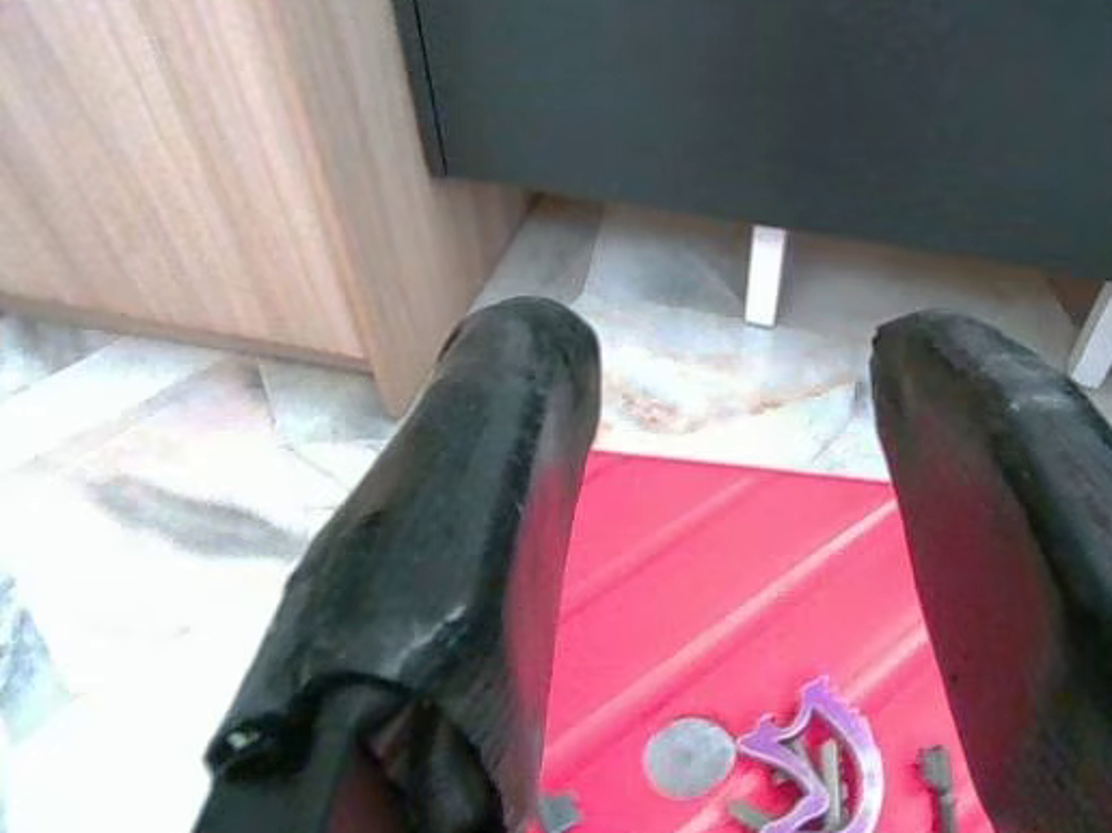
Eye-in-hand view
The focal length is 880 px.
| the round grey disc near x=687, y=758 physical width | 3 cm |
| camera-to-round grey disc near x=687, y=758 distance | 30 cm |
